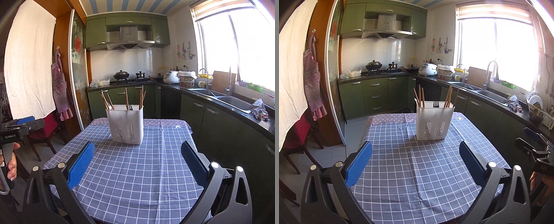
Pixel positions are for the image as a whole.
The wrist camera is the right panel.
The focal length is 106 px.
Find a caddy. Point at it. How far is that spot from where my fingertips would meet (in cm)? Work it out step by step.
Where the fingertips would meet: at (415, 140), depth: about 13.1 cm
Caddy: at (434, 123), depth: about 40.6 cm
Forward = object depth - fingertip depth = 40.6 - 13.1 = 27.5 cm
Right of the fingertips: about 7.4 cm
Down from the fingertips: about 0.6 cm
Straight-line distance = sqrt(forward^2 + right^2 + down^2) = sqrt(27.5^2 + 7.4^2 + 0.6^2) = 28.5 cm
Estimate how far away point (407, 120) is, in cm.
58.8
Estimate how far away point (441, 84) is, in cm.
126.0
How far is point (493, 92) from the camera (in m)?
1.116
